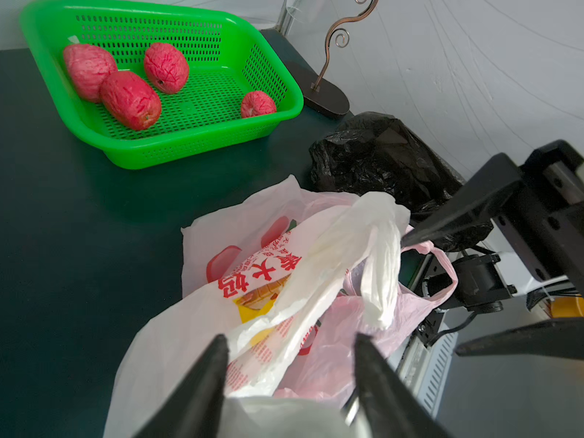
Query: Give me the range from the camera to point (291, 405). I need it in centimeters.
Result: 9.3 centimeters
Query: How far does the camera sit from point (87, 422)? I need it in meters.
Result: 0.252 meters
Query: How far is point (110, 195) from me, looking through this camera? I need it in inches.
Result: 13.7 inches
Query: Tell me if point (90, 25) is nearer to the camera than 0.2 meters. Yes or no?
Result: No
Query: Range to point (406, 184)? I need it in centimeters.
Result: 49.6 centimeters
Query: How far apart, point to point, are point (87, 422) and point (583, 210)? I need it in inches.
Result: 16.9 inches
